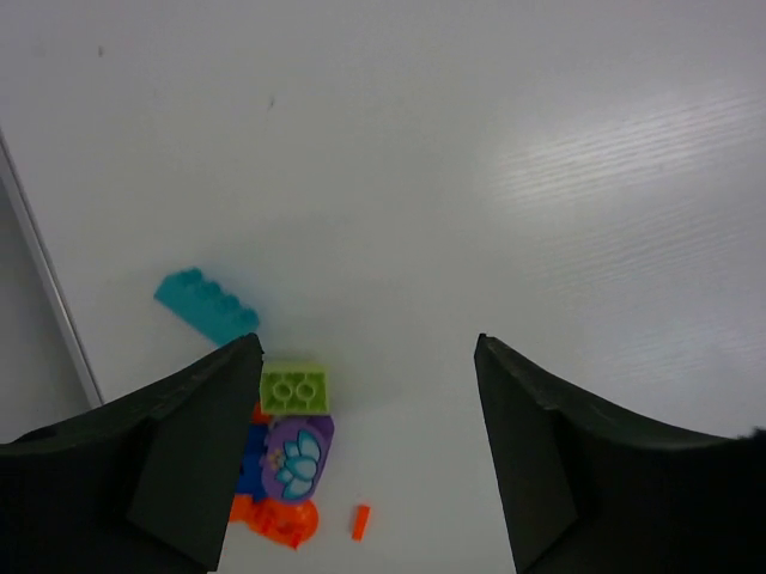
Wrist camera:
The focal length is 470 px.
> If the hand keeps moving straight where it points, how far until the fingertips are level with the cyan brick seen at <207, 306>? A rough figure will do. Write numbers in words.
one hundred three millimetres
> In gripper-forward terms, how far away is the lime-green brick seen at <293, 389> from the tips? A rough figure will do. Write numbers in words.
seventy-one millimetres
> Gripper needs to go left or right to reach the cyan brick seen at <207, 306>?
left
